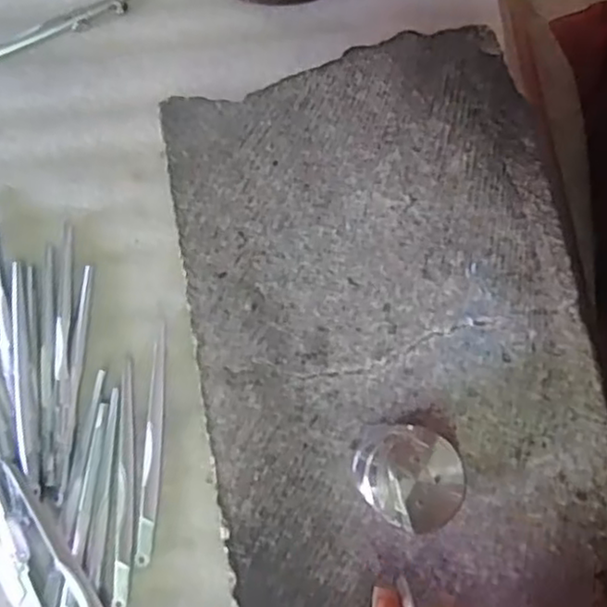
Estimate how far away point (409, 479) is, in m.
0.23
